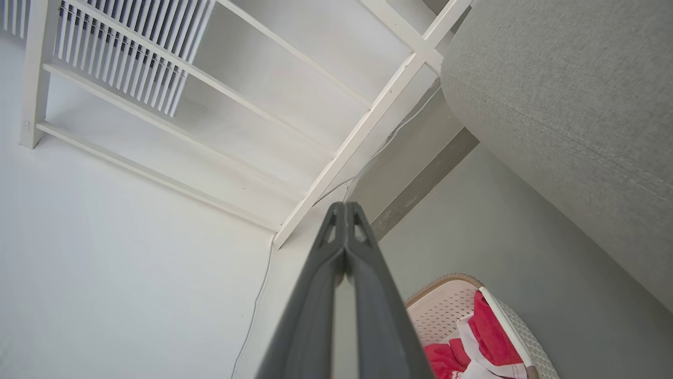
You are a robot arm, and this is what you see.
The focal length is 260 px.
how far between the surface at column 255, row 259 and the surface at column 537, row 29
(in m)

Just about 1.018 metres.

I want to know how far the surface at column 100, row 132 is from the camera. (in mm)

Somewhere near 820 millimetres.

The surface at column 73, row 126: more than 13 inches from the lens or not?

Yes

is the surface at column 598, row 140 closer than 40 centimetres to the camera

Yes

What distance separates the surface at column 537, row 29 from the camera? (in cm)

It's roughly 23.7 centimetres from the lens.

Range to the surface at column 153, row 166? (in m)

Close to 0.881 metres.

